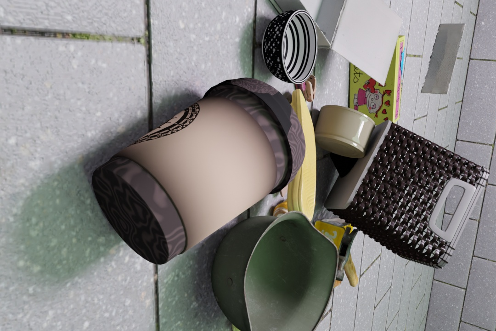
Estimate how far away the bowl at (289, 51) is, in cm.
72.3
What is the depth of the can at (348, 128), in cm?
93.3
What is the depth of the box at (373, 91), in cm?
106.6
